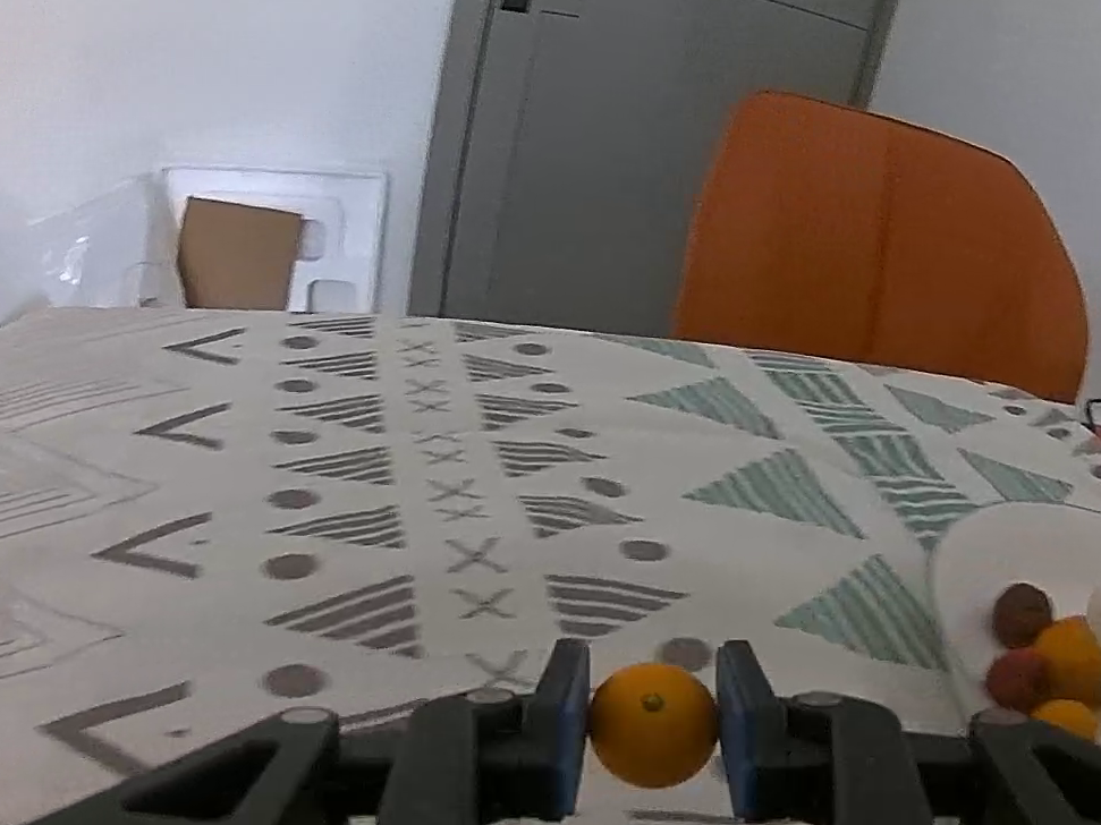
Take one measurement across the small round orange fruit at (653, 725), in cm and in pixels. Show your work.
Actual size: about 2.0 cm
Edge pixels: (653, 662), (653, 788)
Size in pixels = 788 - 662 = 126 px
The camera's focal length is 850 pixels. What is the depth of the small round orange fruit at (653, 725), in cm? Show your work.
Depth = focal length * actual size / size in pixels = 850 * 2.0 / 126 = 13.5 cm
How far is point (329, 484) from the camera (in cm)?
31.3
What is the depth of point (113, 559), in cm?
24.5
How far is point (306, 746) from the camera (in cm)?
8.5
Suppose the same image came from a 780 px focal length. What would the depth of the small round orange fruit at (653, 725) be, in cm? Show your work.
Depth = focal length * actual size / size in pixels = 780 * 2.0 / 126 = 12.4 cm
